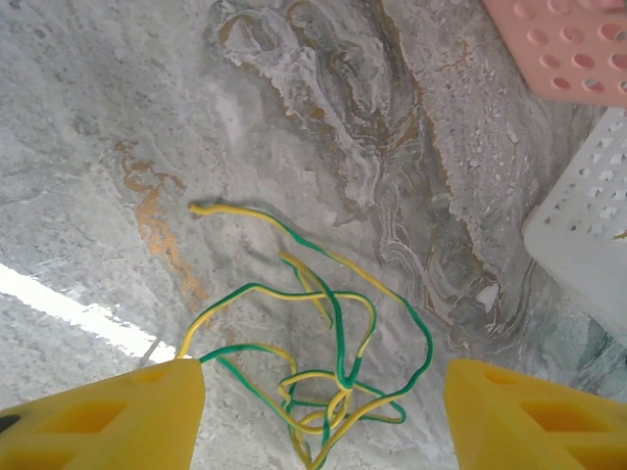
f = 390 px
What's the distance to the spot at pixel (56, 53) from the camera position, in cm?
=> Roughly 12 centimetres.
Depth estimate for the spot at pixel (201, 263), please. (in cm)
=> I'd estimate 16 centimetres.
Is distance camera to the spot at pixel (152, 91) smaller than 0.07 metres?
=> no
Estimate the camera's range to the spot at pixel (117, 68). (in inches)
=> Somewhere near 5 inches.
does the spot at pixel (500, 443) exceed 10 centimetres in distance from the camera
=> no
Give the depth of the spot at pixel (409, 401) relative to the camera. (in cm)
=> Maybe 26 centimetres.
